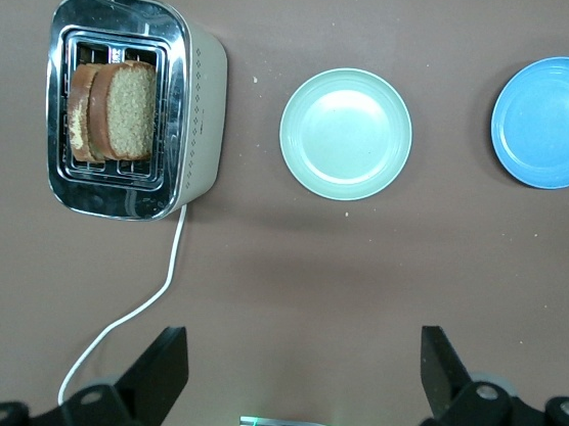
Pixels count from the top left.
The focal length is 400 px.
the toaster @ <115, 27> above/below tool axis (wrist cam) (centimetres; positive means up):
20.8
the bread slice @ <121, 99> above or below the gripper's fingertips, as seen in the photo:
above
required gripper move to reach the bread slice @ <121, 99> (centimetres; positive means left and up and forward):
[20.8, 12.9, 25.7]
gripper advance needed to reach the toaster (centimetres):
27.4
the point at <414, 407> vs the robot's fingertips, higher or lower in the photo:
lower
